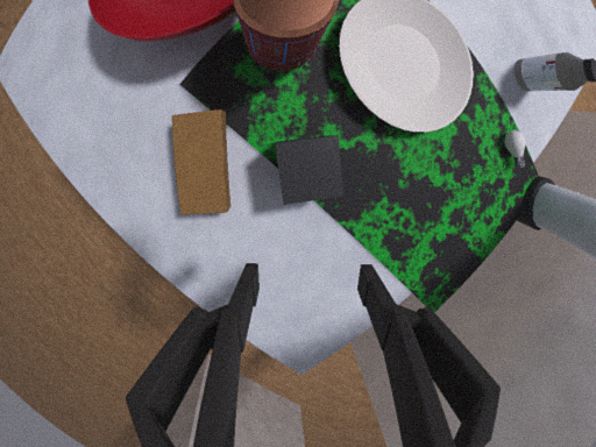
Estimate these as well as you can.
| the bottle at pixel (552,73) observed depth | 19.5 cm |
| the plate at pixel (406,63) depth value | 25.1 cm |
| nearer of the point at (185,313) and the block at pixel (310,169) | the block at pixel (310,169) |
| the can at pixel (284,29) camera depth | 14.5 cm |
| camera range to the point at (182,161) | 24.6 cm |
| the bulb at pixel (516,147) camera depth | 26.8 cm |
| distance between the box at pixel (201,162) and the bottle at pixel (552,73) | 44.7 cm |
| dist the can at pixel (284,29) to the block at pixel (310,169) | 12.0 cm |
